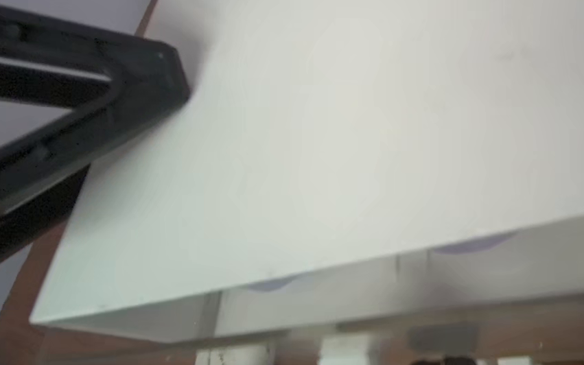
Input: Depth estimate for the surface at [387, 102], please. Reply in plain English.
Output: 3.3 in, roughly.
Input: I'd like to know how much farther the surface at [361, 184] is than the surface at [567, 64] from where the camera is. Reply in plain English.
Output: It's 0.8 in deeper.
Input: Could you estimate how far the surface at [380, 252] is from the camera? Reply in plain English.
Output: 2.9 in or so.
